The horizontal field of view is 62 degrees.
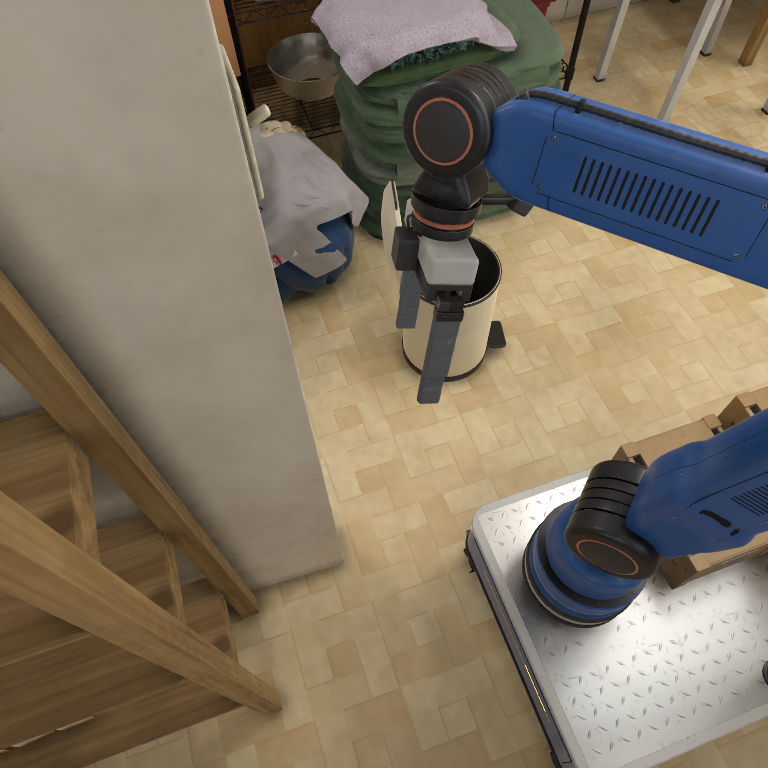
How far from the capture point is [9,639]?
0.583m

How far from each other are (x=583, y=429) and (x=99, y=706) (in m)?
1.326

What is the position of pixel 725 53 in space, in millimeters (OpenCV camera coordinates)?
(1425, -1379, 2661)

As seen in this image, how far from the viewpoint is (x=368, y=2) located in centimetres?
165.5

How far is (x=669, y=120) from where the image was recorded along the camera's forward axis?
243.8cm

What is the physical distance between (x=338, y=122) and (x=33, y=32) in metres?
2.191

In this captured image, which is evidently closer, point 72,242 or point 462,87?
point 462,87

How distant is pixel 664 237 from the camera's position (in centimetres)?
51.8

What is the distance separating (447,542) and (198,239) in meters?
1.171

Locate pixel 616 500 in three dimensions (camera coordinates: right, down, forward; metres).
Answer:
(0.344, 0.173, 0.945)

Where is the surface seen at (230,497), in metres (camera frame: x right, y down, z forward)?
(-0.260, 0.192, 1.079)

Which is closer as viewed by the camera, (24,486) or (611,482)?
(24,486)

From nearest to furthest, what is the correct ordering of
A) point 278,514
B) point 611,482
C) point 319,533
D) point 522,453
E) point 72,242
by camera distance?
1. point 72,242
2. point 611,482
3. point 278,514
4. point 319,533
5. point 522,453

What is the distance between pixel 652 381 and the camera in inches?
71.90

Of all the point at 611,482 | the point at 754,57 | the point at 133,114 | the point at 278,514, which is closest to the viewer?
the point at 133,114

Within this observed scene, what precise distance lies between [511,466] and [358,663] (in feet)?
2.052

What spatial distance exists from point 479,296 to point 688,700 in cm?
108.7

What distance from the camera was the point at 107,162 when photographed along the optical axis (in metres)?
0.510

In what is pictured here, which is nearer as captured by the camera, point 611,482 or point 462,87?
point 462,87

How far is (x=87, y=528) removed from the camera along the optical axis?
0.670 meters

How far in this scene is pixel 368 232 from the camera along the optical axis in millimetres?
2144

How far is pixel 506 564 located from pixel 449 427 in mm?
533

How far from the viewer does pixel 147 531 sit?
976 millimetres
